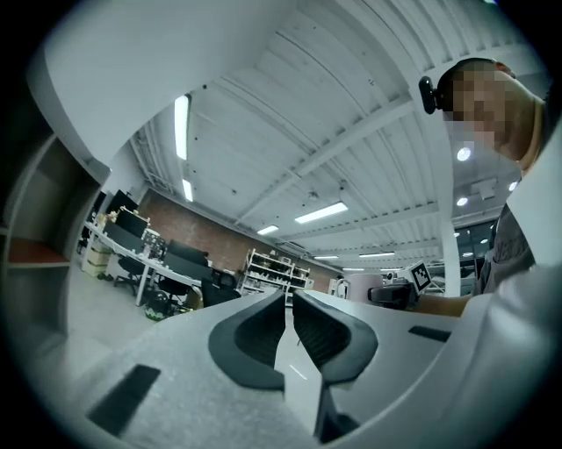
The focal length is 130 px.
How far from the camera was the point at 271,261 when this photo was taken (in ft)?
15.784

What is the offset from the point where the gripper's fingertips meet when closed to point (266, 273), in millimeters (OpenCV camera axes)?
(-688, 1794, 4665)

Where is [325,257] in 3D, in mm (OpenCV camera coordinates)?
(1517, 1247, 4753)

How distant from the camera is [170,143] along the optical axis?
79.42 inches

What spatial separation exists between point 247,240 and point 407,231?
5.493 m

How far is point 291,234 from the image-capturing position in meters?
4.920

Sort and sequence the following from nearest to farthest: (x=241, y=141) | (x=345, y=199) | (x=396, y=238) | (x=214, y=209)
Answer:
(x=241, y=141), (x=345, y=199), (x=396, y=238), (x=214, y=209)

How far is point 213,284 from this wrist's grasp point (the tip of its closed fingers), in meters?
1.451

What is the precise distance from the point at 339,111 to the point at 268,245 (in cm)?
511.7

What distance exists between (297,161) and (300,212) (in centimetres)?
162.6

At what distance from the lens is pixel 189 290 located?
2.093m

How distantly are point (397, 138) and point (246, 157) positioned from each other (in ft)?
7.454

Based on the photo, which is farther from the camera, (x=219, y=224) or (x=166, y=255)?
(x=219, y=224)

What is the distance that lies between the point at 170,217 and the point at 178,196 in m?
0.803

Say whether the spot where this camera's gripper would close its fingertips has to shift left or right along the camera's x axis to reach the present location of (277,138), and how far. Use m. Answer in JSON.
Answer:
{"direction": "left", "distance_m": 0.115}

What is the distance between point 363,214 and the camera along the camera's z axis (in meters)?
2.763

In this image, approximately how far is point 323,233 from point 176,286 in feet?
12.675

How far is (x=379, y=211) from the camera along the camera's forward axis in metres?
2.490

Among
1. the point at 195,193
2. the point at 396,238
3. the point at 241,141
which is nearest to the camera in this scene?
the point at 241,141

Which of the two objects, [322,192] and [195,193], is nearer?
[322,192]

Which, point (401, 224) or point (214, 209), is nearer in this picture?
point (401, 224)

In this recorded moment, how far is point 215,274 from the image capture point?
48.62 inches

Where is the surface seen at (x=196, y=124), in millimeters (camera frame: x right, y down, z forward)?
(-1431, -1626, 1607)

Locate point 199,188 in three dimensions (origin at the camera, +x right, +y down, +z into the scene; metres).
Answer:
(-2.580, -1.099, 3.563)

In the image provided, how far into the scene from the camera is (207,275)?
6.714 feet

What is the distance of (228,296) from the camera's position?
1.180 meters

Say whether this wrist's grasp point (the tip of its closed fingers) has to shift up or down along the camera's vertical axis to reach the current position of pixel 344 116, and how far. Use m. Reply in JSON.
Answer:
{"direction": "up", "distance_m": 1.268}
